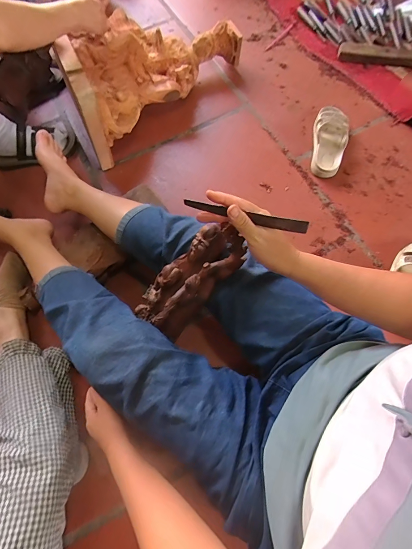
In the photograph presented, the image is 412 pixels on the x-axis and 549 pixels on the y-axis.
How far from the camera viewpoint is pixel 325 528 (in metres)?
0.229

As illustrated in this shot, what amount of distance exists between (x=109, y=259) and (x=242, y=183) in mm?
397

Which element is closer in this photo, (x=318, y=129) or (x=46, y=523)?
(x=46, y=523)

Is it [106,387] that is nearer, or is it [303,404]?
[303,404]

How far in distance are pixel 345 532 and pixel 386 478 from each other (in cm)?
4.8

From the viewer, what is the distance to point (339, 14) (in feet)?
3.049

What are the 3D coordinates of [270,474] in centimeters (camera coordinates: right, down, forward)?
(8.0, 24.8, 38.6)

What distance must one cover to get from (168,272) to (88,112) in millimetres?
482

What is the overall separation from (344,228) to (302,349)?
1.358 ft

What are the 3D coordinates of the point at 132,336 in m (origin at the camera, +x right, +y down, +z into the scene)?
(-0.110, 0.092, 0.467)

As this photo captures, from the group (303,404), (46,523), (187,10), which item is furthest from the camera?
(187,10)

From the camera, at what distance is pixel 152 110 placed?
0.868 meters

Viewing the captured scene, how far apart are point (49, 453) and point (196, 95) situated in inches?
36.91

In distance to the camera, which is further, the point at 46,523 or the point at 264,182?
the point at 264,182

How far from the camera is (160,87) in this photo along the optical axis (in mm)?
843

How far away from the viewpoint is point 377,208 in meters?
0.769

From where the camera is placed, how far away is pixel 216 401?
1.482 ft

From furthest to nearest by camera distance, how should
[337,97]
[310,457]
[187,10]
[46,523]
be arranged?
1. [187,10]
2. [337,97]
3. [46,523]
4. [310,457]

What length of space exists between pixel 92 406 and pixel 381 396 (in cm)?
43.2

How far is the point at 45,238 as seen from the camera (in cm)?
67.8

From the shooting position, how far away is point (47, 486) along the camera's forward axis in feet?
1.490

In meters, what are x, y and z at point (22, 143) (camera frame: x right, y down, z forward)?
(-0.497, -0.354, 0.842)

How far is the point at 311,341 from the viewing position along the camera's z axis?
477 mm
